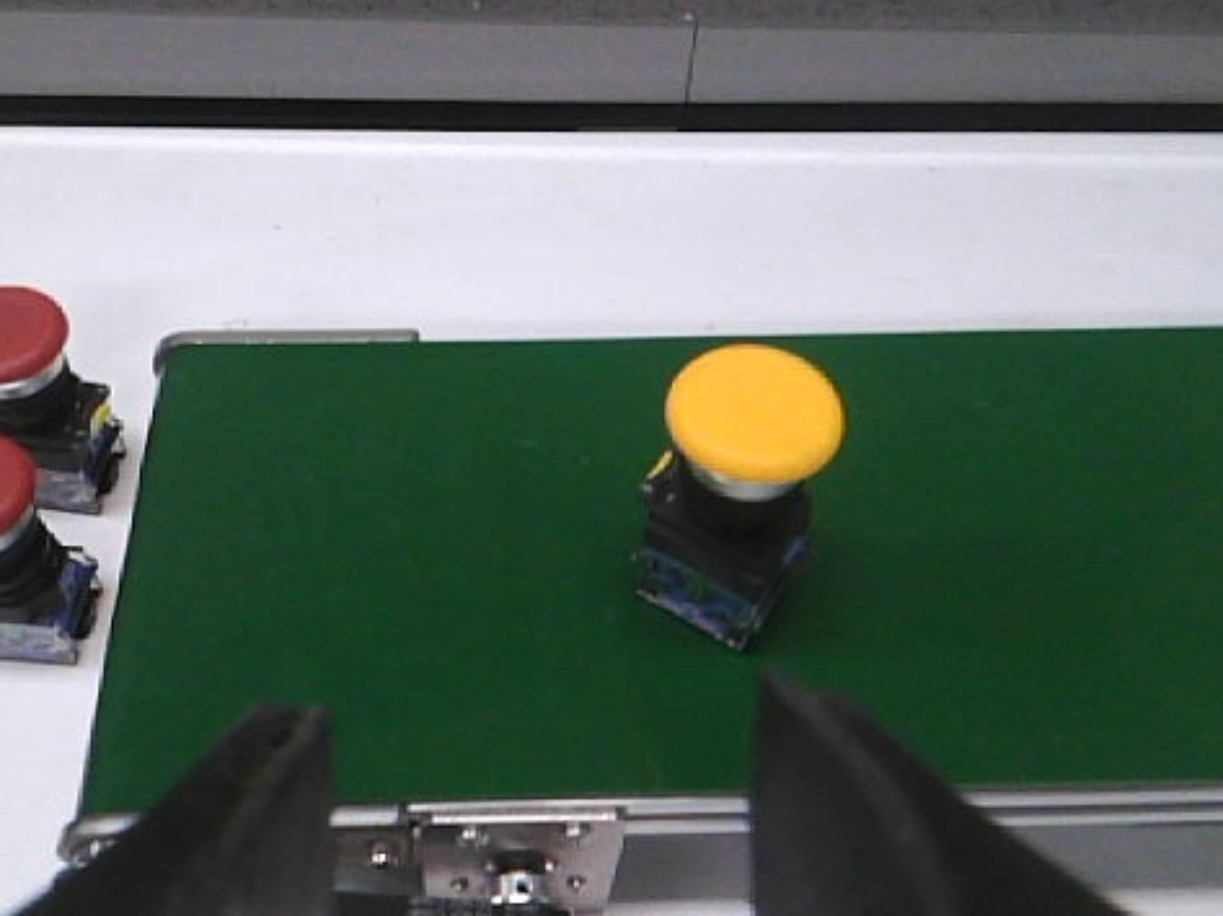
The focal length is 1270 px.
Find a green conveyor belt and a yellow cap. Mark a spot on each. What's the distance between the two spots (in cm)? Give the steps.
Green conveyor belt: pixel (1082, 575), depth ≈ 33.9 cm
Yellow cap: pixel (753, 412), depth ≈ 27.1 cm
Offset across the image ≈ 10.6 cm
Depth offset = 33.9 - 27.1 = 6.8 cm
Total distance = √(offset across the image² + depth offset²) = √(10.6² + 6.8²) = 12.6 cm
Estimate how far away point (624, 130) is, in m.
0.559
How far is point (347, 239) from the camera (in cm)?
51.2
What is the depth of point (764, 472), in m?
0.267
